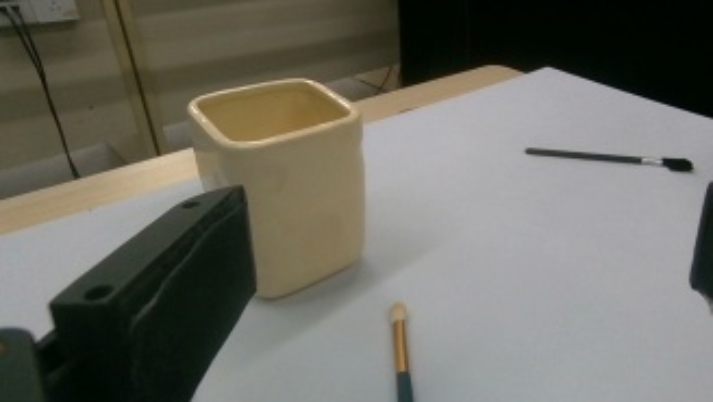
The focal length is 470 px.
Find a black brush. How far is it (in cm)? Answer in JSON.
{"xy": [681, 166], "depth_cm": 45.5}
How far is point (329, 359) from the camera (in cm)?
25.4
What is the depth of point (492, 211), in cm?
38.2
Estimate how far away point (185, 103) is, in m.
1.426
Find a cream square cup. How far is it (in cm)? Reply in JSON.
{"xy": [309, 187], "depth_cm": 25.9}
